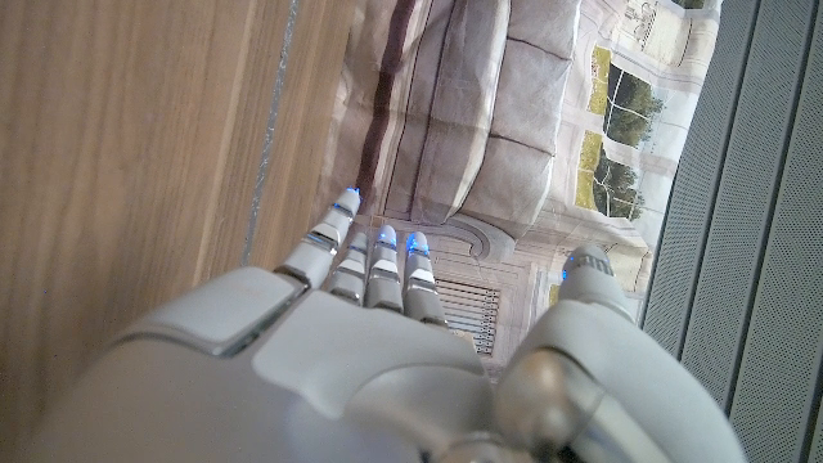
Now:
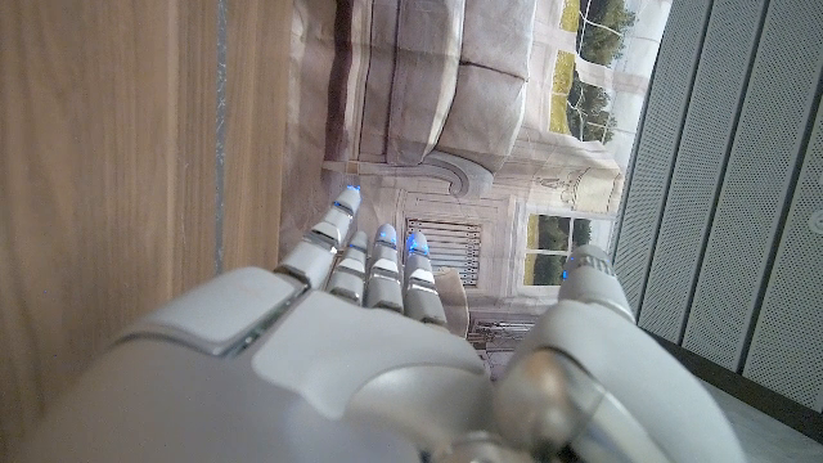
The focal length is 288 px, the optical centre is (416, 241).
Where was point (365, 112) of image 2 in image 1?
[395, 172]
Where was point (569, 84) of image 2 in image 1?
[595, 162]
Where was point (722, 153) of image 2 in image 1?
[758, 238]
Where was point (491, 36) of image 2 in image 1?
[520, 114]
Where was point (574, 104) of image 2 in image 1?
[600, 180]
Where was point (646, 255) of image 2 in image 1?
[676, 336]
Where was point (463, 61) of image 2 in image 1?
[492, 134]
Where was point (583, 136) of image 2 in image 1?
[609, 212]
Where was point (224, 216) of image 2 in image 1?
[248, 264]
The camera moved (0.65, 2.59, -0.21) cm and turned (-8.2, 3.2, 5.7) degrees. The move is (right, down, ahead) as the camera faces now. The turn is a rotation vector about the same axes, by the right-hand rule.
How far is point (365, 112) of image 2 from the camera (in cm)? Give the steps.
Same point in image 1: (395, 172)
Lens distortion: small, but non-square pixels can throw off triangulation
Depth by eye ≈ 53.1 cm
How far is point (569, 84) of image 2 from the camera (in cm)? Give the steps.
Same point in image 1: (595, 162)
Lens distortion: small, but non-square pixels can throw off triangulation
Depth by eye ≈ 58.9 cm
